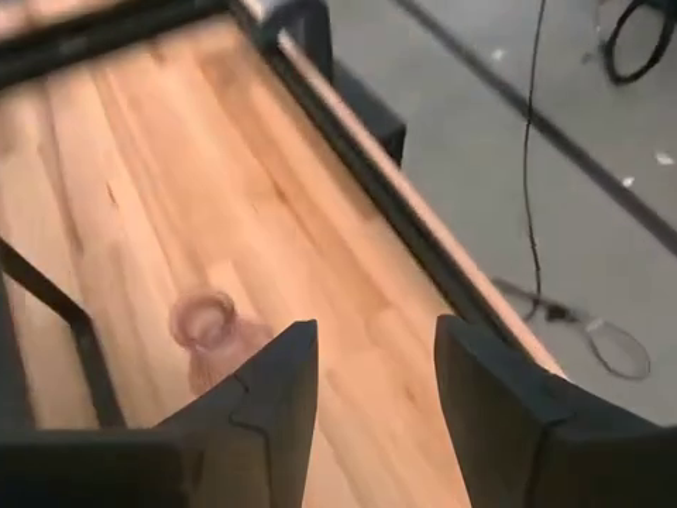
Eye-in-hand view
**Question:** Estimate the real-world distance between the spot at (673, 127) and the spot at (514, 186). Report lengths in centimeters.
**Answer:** 64.0 centimetres

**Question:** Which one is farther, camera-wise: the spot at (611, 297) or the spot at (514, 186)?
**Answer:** The spot at (514, 186)

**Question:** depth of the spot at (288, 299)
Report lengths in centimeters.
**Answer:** 36.3 centimetres

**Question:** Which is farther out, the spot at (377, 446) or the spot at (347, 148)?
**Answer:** The spot at (347, 148)

